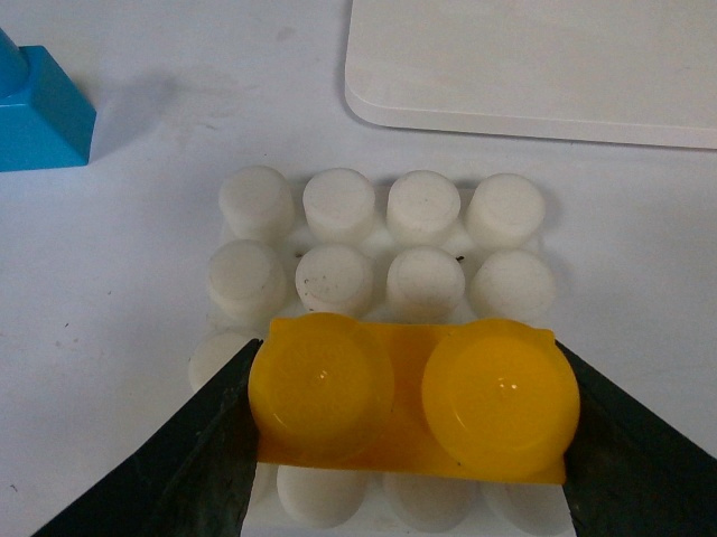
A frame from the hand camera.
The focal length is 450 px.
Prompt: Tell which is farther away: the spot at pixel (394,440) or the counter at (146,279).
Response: counter at (146,279)

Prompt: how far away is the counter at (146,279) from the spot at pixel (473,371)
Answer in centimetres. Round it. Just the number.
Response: 15

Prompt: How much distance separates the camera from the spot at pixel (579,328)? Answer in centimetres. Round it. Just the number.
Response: 17

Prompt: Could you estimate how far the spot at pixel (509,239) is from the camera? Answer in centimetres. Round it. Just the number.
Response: 17

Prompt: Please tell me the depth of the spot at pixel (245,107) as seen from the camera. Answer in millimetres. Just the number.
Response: 218

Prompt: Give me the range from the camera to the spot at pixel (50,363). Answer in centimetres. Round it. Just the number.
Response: 16

